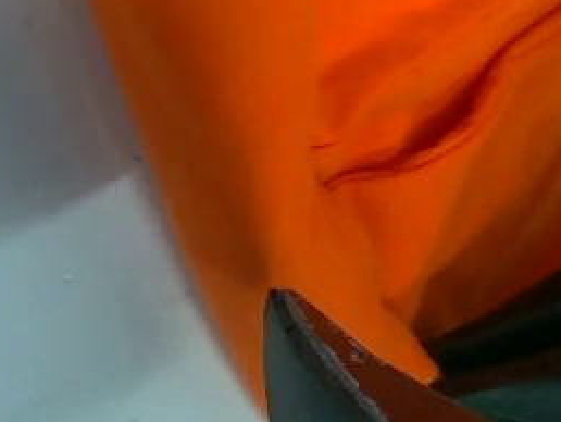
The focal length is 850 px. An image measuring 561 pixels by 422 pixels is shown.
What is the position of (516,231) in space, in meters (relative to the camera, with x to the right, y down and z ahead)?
(0.071, 0.006, 0.273)

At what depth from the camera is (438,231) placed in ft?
0.794

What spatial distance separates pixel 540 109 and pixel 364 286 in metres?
0.086

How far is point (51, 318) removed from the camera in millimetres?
179

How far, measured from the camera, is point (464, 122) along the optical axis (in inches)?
9.16

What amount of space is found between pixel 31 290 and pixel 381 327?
86mm

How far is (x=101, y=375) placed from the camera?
19.4cm

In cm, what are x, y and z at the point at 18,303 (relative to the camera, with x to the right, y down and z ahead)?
(-5.5, 1.9, 17.2)

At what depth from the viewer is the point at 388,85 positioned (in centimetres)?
20.3

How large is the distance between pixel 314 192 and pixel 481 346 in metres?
0.073

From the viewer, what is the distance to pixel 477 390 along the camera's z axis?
0.217 m

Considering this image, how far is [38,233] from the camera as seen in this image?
16.9 centimetres

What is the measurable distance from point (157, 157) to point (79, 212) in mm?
20

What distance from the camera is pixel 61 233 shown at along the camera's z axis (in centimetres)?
17.2

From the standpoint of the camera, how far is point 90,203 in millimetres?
174

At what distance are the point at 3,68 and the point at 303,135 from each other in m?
0.060

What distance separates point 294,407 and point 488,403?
106 millimetres

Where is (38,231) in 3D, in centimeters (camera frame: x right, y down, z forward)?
(-4.9, 0.4, 16.9)
